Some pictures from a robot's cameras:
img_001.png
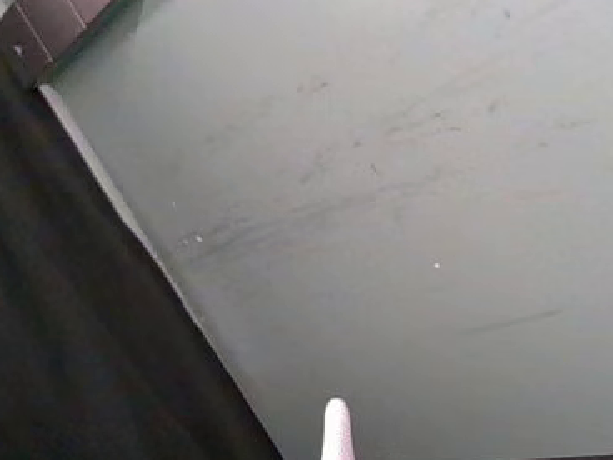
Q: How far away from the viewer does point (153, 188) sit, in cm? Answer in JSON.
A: {"estimate_cm": 94.5}
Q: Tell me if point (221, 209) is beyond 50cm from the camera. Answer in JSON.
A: {"estimate": true}
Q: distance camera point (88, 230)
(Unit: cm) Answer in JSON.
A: {"estimate_cm": 95.6}
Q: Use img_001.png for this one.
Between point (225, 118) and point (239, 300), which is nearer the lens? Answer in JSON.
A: {"estimate": "point (225, 118)"}
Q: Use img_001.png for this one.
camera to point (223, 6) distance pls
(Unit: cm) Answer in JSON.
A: {"estimate_cm": 75.5}
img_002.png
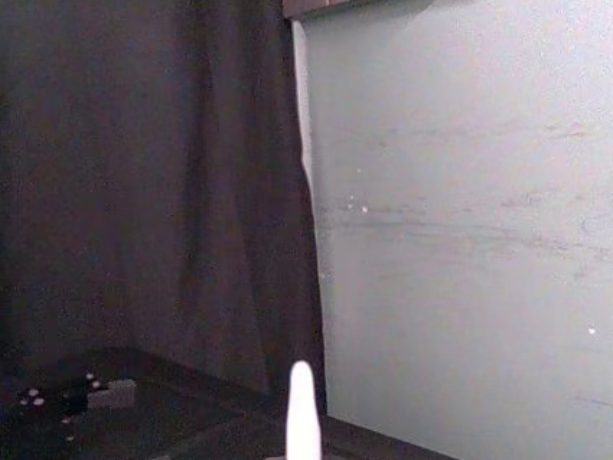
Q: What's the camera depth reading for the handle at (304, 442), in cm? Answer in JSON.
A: {"estimate_cm": 14.6}
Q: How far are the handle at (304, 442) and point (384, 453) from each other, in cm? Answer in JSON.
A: {"estimate_cm": 40.9}
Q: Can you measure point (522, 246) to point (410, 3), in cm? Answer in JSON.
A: {"estimate_cm": 36.0}
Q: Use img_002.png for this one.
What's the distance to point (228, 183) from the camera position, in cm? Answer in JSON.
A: {"estimate_cm": 91.0}
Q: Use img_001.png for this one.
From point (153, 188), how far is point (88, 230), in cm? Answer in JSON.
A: {"estimate_cm": 11.6}
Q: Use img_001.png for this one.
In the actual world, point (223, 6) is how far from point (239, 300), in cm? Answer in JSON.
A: {"estimate_cm": 40.7}
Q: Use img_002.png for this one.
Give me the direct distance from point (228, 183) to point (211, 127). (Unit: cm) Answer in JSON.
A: {"estimate_cm": 9.2}
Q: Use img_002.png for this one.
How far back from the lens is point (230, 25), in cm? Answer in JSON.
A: {"estimate_cm": 87.8}
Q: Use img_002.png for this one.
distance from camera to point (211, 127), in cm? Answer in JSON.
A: {"estimate_cm": 88.7}
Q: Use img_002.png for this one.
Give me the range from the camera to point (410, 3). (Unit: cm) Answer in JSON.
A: {"estimate_cm": 80.0}
